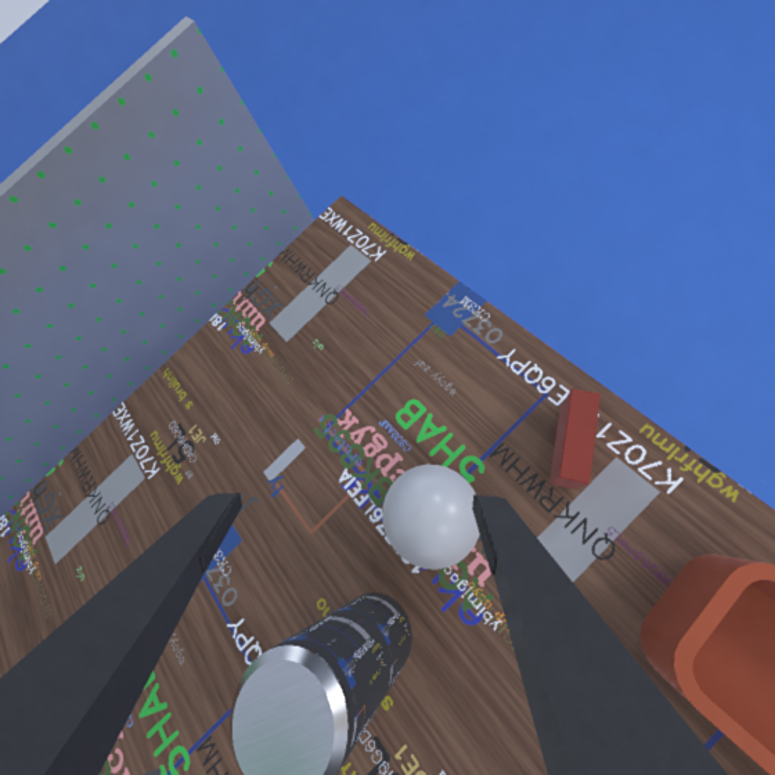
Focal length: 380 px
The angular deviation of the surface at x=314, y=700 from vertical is 90°.
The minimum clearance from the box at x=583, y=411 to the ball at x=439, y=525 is 2.0 inches.
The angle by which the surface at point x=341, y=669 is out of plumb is 0°.
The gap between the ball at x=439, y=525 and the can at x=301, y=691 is 1.3 inches.
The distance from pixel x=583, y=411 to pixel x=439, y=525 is 4.6 inches.
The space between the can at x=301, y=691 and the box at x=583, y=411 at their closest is 5.4 inches.
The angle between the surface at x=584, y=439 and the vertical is 90°.
